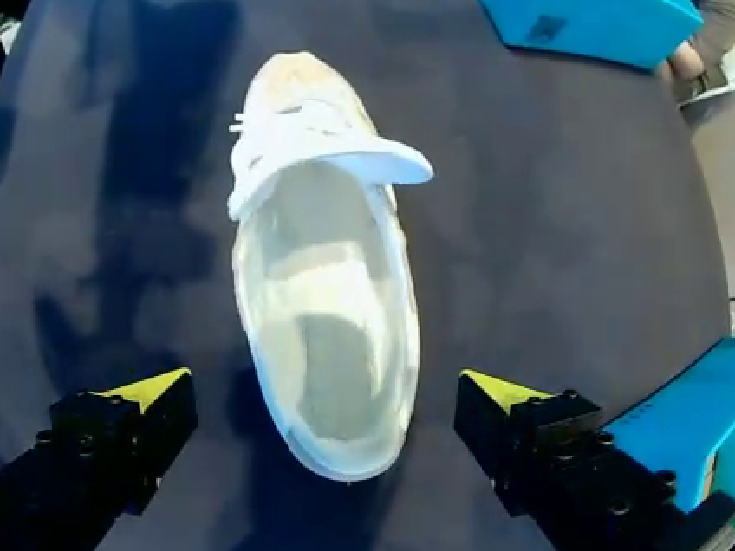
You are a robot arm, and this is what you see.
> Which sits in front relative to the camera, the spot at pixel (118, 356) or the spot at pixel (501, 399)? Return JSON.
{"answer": "spot at pixel (501, 399)"}
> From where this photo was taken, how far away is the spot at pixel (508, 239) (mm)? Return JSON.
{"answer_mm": 295}
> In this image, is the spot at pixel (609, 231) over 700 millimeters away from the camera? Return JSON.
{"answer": false}
